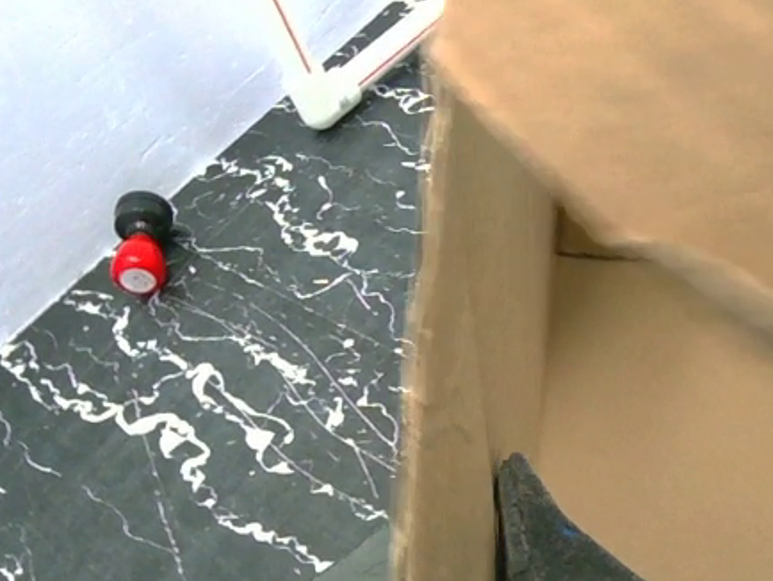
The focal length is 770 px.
> the depth at the cardboard at column 601, row 350?
[A] 78.9 cm
[B] 37.8 cm
[B] 37.8 cm
> How far is the cardboard at column 601, row 350 displaced sideways from the gripper fingers?
[A] 5.1 cm to the right
[B] 5.1 cm to the left
[A] 5.1 cm to the right
